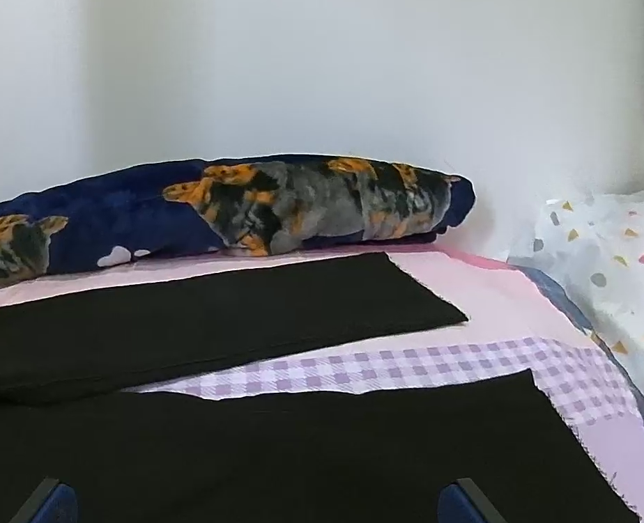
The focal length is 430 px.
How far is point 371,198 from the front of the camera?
0.604 m

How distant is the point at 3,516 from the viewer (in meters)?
0.185

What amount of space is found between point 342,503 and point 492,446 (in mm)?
132

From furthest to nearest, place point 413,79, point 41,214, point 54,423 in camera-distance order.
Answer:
point 413,79 > point 41,214 > point 54,423

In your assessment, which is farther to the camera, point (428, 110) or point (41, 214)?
point (428, 110)

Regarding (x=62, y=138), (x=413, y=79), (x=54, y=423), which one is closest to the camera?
(x=54, y=423)

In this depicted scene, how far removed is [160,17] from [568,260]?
80.7cm

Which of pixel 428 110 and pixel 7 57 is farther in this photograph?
pixel 428 110

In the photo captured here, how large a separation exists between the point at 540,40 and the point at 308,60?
486 millimetres

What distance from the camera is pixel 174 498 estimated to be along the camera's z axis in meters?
0.229

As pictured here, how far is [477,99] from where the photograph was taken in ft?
2.386

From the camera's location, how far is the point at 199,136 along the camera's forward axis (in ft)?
2.091

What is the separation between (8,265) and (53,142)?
21.8cm

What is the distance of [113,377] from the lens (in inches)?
12.82

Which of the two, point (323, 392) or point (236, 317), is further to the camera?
point (236, 317)

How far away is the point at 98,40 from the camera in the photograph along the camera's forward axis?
1.751 feet

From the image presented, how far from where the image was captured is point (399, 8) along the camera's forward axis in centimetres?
63.4

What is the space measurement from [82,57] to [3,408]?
52.7cm

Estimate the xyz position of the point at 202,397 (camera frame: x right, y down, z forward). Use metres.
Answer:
(-0.097, 0.109, 0.327)

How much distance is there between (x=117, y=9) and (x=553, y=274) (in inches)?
34.09

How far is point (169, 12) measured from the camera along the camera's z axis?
551 millimetres

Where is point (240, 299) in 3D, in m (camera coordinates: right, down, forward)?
(-0.091, 0.041, 0.473)

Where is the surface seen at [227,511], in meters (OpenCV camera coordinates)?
(-0.055, 0.151, 0.225)
